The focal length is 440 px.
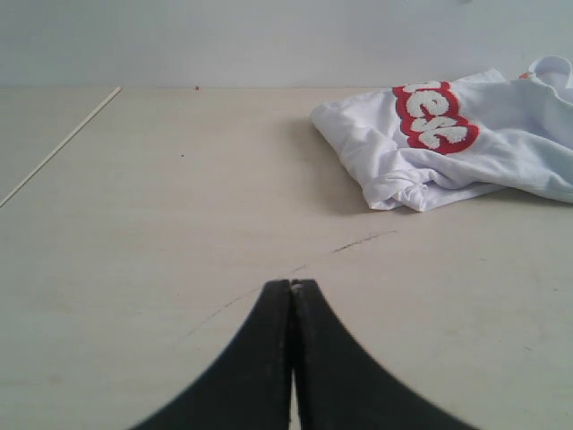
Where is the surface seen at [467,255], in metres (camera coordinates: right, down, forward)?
(0.152, 0.050, 0.368)

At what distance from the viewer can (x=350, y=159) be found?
1.512 ft

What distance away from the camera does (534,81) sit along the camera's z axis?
453 millimetres

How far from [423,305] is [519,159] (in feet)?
0.610

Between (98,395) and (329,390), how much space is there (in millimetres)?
272

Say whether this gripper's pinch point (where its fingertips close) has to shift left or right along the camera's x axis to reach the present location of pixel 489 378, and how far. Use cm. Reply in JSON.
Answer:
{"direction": "right", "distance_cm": 12.8}

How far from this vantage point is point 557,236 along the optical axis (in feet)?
1.249

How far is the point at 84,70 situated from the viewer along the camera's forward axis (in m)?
0.692

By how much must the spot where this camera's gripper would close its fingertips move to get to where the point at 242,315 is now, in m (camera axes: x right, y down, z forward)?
(-0.034, 0.059, 0.212)

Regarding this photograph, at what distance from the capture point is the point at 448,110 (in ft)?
1.633

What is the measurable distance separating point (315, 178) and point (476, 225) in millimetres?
164

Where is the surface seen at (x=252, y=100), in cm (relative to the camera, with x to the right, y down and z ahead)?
(-4.8, -13.7, 64.1)

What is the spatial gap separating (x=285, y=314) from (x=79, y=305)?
0.305 meters

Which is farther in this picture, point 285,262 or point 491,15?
point 491,15

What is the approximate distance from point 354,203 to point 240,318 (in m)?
0.167

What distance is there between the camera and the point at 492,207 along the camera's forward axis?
16.38 inches

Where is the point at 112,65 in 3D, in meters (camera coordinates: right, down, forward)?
(-0.264, -0.198, 0.681)

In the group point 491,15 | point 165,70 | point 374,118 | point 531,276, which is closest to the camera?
point 531,276

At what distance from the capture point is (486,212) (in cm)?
41.1

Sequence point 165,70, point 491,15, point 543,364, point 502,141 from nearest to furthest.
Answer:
1. point 543,364
2. point 502,141
3. point 491,15
4. point 165,70

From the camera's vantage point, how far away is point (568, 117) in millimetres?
424

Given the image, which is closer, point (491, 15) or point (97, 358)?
point (97, 358)

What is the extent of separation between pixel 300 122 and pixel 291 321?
49.8 cm

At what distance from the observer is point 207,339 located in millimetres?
316

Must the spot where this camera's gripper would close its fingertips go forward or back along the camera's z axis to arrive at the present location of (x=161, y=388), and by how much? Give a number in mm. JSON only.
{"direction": "forward", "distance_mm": 169}

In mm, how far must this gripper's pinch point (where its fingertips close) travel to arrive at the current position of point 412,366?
207
